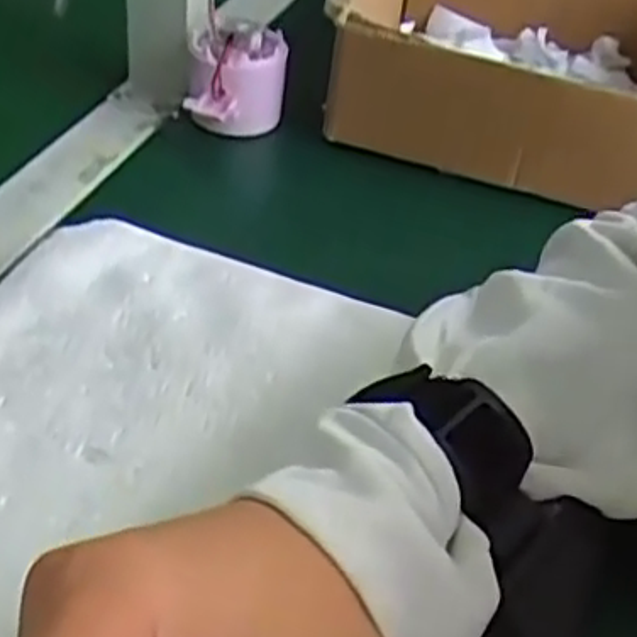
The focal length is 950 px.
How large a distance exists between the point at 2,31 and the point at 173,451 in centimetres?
63.4

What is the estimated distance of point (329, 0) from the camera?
0.536m

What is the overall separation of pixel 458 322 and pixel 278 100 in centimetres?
26.0

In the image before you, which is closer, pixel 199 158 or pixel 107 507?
pixel 107 507

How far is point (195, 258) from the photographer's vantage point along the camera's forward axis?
43.9cm

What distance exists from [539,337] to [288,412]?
10.9 centimetres

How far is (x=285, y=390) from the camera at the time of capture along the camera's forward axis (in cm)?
37.8

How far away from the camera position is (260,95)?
541 mm

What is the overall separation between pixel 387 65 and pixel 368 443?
0.286 metres

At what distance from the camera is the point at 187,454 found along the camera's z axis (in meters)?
0.348

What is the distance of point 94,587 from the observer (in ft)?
0.644

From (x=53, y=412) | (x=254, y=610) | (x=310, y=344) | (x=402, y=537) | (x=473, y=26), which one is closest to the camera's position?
(x=254, y=610)

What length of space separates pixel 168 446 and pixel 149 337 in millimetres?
62

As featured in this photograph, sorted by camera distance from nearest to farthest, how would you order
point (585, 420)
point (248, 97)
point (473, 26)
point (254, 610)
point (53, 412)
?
point (254, 610), point (585, 420), point (53, 412), point (248, 97), point (473, 26)

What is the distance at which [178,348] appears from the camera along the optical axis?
389 millimetres

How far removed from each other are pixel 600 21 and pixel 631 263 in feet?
1.467

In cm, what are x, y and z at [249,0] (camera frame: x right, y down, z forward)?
(-7.8, -36.2, 108.6)

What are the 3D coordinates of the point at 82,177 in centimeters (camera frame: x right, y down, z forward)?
(-12.5, -7.4, 50.2)

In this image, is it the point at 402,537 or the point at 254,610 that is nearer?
the point at 254,610

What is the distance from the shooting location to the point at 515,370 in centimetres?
30.3

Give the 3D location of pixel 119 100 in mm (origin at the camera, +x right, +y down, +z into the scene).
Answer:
(-117, -128, 562)

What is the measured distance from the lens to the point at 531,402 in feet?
1.001

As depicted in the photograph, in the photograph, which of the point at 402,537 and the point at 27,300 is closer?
the point at 402,537
